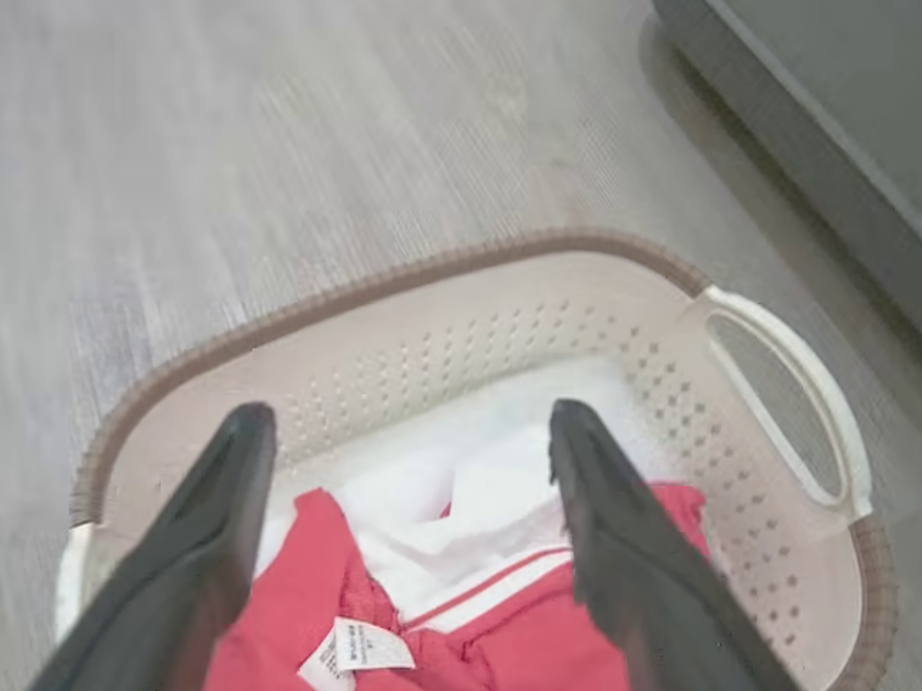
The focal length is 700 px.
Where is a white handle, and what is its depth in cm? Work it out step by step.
Position in the image: (719, 307)
Opposite edges: (721, 290), (869, 509)
Size in the image = sqrt((869 - 721)^2 + (509 - 290)^2) = 264 px
True size ≈ 10.7 cm
Distance from the camera = focal length * true size / size in the image = 700 * 10.7 / 264 = 28.4 cm
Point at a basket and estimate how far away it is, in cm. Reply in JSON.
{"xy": [387, 347], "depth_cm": 34.5}
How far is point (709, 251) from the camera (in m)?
0.52
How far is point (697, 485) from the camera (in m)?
0.36
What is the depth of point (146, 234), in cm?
50.4
